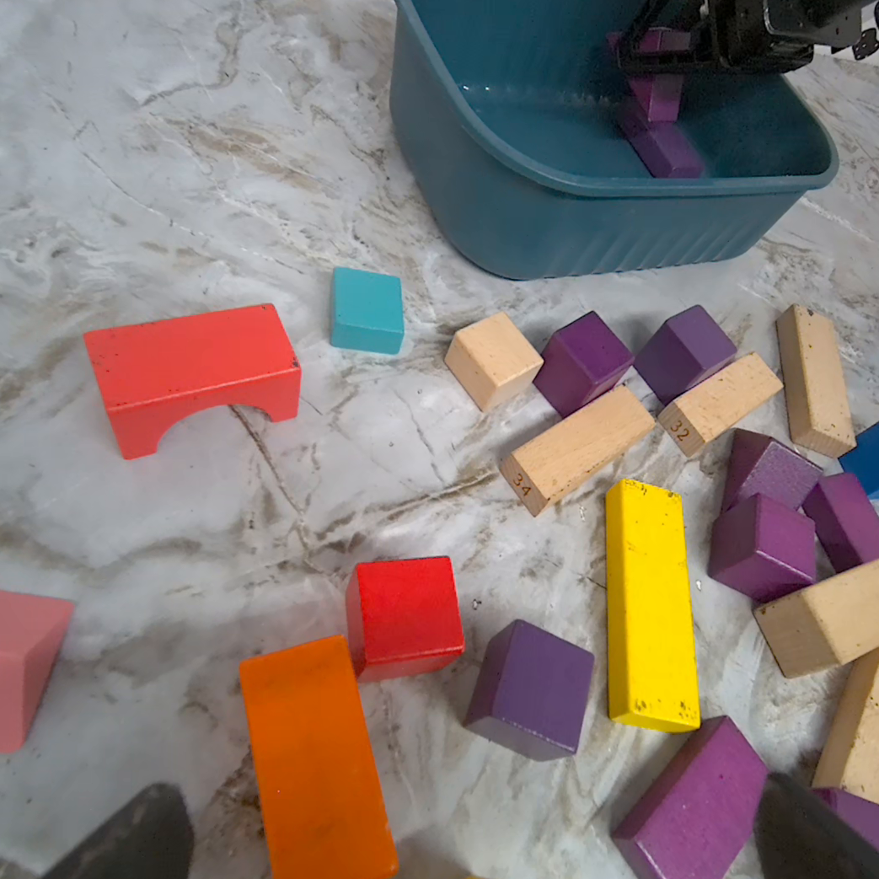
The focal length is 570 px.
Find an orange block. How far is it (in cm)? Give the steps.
Pixel: (328, 833)
Edge pixels: (259, 791), (374, 764)
Size in the image = sqrt((374 - 259)**2 + (791 - 764)**2) = 118 px
Physical size ~ 2.8 cm
Depth = focal length * physical size / size in the image = 570 * 2.8 / 118 = 13.5 cm
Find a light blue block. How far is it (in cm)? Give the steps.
Pixel: (367, 296)
Edge pixels: (366, 351), (369, 272)
Size in the image = sqrt((369 - 366)**2 + (351 - 272)**2) = 79 px
Physical size ~ 3.1 cm
Depth = focal length * physical size / size in the image = 570 * 3.1 / 79 = 22.4 cm
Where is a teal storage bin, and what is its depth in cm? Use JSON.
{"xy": [547, 201], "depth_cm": 23.8}
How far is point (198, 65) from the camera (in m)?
0.28
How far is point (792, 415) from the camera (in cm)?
30.2
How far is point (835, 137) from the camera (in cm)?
49.3
